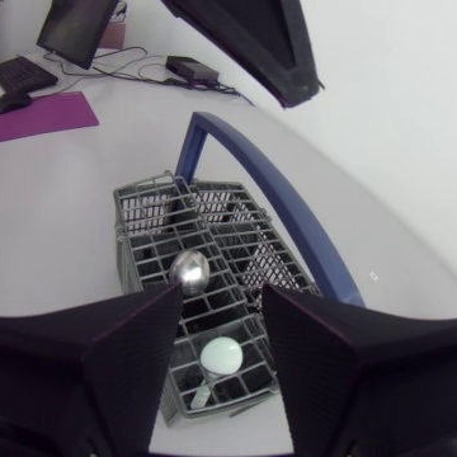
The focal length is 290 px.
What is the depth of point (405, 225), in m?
0.648
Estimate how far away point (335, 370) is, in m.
0.053
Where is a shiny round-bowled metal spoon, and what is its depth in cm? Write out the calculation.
Location: (191, 269)
Endpoints: (190, 250), (190, 293)
Size in the image = 293 − 250 = 43 px
Real size ≈ 3.1 cm
Depth = focal length × real size / size in the image = 290 × 3.1 / 43 = 20.9 cm
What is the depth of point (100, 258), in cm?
34.6
